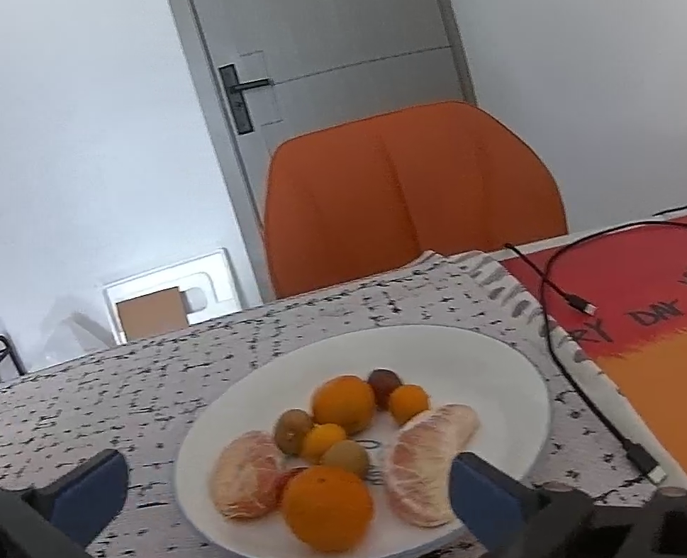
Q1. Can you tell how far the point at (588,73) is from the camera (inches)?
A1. 40.5 inches

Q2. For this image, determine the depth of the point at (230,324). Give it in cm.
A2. 55.5 centimeters

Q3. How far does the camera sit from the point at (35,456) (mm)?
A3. 374 millimeters

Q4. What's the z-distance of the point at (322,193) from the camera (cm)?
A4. 79.8 centimeters

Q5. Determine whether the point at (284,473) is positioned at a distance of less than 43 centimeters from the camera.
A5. yes

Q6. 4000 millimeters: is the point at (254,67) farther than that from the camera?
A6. no

